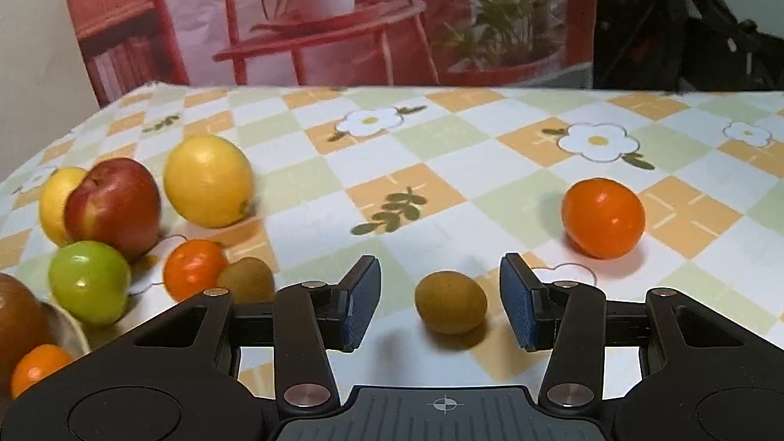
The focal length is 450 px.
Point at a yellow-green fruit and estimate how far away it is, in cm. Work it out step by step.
Position in the image: (448, 299)
Edge pixels: (415, 302), (487, 302)
Size in pixels = 487 - 415 = 72 px
Real size: about 2.8 cm
Depth = focal length * real size / size in pixels = 450 * 2.8 / 72 = 17.5 cm
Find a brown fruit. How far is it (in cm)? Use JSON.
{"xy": [249, 277], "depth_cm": 18.3}
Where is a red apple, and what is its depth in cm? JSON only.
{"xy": [115, 206], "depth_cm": 20.2}
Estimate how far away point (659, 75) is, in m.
1.12
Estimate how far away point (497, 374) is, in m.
0.15
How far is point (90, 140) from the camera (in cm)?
41.7
